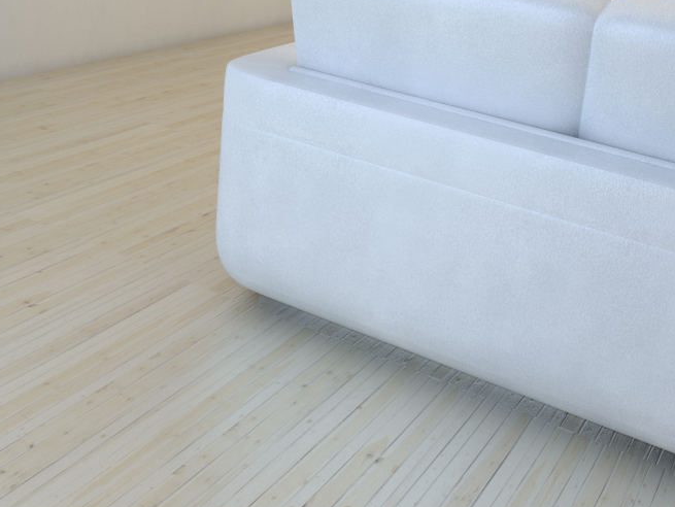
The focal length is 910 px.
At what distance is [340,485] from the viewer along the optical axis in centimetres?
163

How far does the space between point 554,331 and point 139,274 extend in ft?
3.47

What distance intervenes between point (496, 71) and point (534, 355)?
56cm

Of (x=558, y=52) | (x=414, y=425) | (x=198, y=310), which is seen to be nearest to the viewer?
(x=558, y=52)

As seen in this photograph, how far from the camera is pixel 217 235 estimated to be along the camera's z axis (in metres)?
2.15

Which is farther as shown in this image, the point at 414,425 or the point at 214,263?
the point at 214,263

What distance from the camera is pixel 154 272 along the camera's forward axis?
7.54 ft

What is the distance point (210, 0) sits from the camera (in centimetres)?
465

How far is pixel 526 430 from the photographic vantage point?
185 cm

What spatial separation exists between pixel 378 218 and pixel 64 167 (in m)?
1.39

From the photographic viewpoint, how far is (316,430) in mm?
1775

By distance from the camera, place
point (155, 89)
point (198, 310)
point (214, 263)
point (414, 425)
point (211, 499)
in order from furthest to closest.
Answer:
point (155, 89)
point (214, 263)
point (198, 310)
point (414, 425)
point (211, 499)

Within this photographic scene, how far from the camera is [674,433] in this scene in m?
1.70

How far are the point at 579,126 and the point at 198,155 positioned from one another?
1.65m

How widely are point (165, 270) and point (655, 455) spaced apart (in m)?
1.23

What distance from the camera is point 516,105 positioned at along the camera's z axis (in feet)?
5.83

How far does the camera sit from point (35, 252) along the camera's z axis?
7.62 feet

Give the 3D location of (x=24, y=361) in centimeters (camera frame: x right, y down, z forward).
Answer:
(-64, 22, 188)

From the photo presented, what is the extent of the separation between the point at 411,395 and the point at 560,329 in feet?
1.18

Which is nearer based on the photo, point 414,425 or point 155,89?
point 414,425

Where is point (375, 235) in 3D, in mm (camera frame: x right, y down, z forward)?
(79, -37, 1886)

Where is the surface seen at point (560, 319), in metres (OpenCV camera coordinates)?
(0.42, 0.13, 1.74)

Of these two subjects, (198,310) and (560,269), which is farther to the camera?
(198,310)
